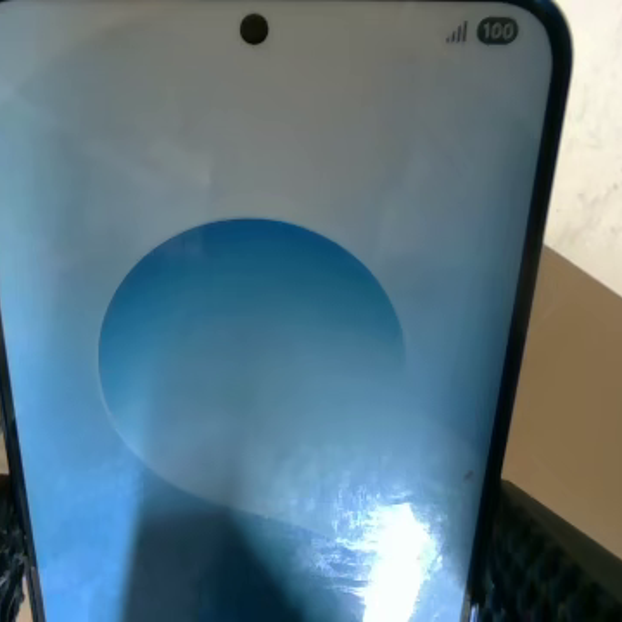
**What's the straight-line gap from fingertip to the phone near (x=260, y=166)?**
57 mm

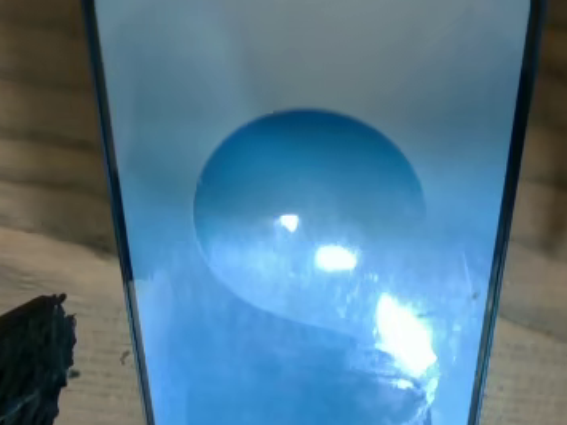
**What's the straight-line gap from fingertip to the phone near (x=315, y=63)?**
48 mm

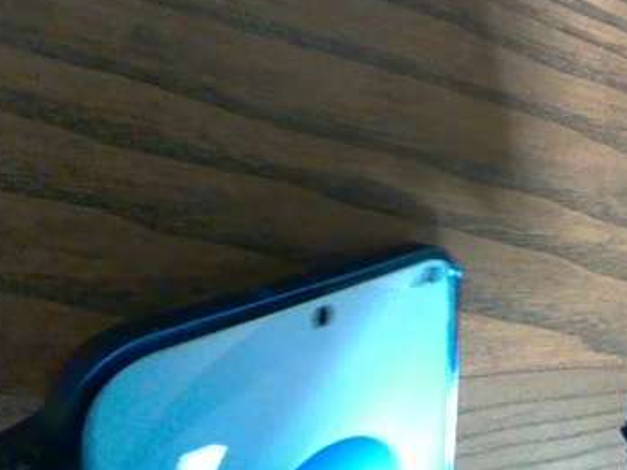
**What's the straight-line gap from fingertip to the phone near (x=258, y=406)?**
21 mm

